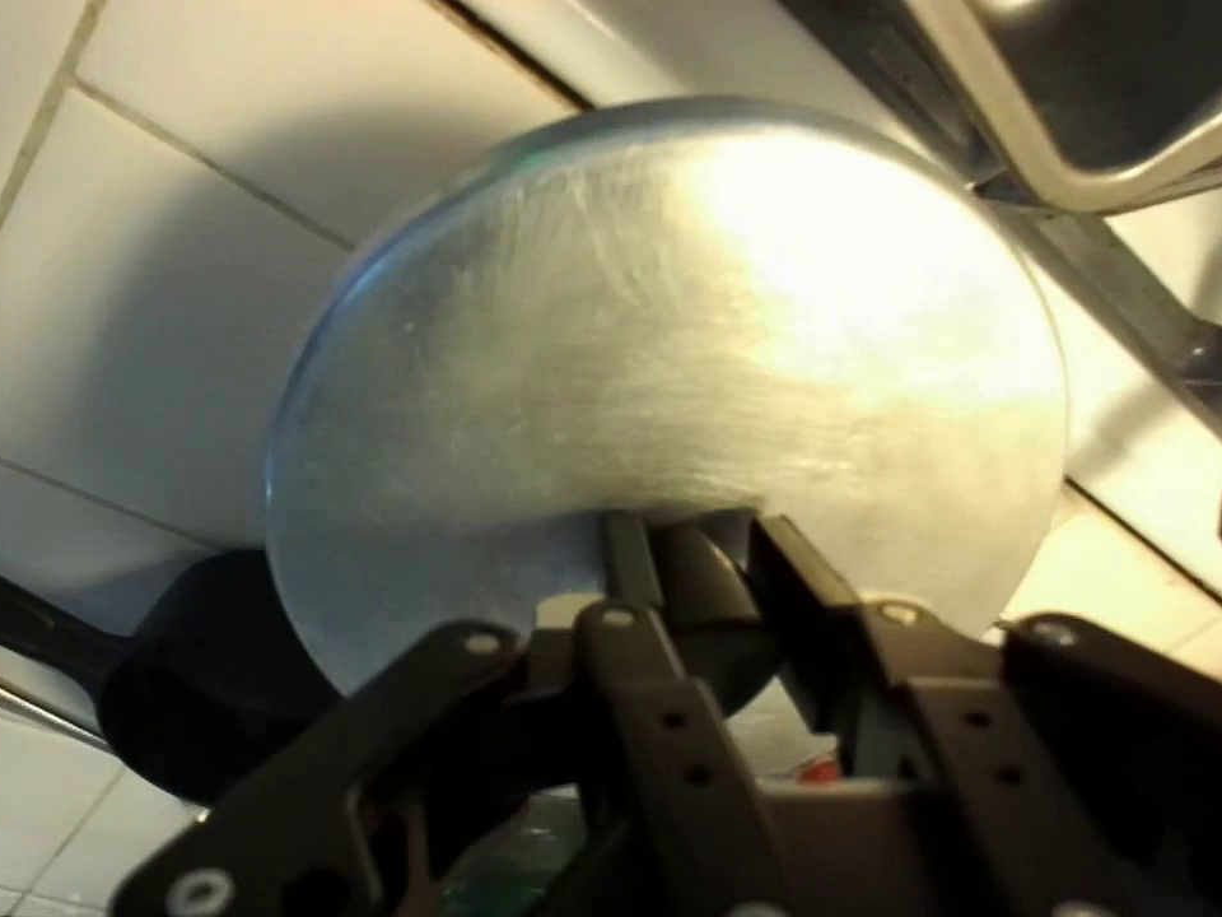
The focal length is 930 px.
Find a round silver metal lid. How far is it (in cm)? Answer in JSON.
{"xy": [698, 316], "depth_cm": 14.8}
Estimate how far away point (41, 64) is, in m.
0.200
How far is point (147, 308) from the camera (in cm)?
23.9
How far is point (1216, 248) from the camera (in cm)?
29.6
